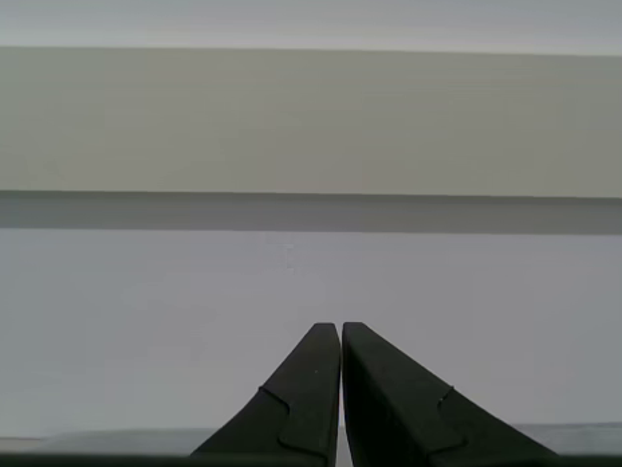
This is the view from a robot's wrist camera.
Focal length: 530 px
Input: What's the range from the camera to the surface at 56,55?
Output: 442 millimetres
Input: How far away from the viewer does the surface at 39,298 sit?
Output: 554 millimetres
Input: which of the surface at 308,365 and the surface at 225,409 does the camera see from farther away
Output: The surface at 225,409
Input: is the surface at 373,458 behind the surface at 433,187 depth-wise
Answer yes or no.
Output: No
Input: In this picture, how far from the camera is the surface at 409,222?
Output: 551 millimetres
Input: If you measured straight from the surface at 39,298 to the surface at 225,409 with a ruler, what would you get?
Output: 245 millimetres
